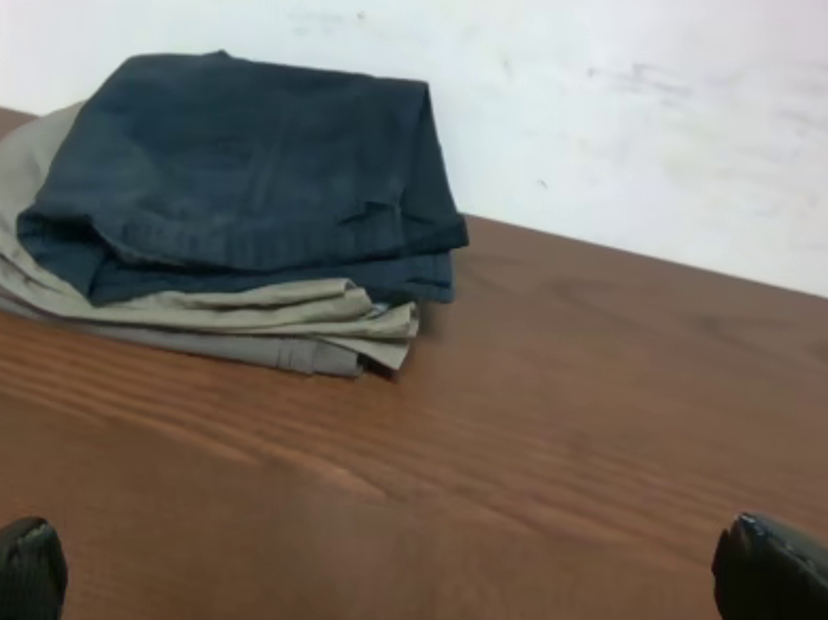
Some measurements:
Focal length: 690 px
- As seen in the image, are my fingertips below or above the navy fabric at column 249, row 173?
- Below.
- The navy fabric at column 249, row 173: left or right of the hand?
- Left.
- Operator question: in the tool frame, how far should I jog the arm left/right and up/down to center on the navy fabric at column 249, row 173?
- Left: 9.0 centimeters, then down: 4.1 centimeters.
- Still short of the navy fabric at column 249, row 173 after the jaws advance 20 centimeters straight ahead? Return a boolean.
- True
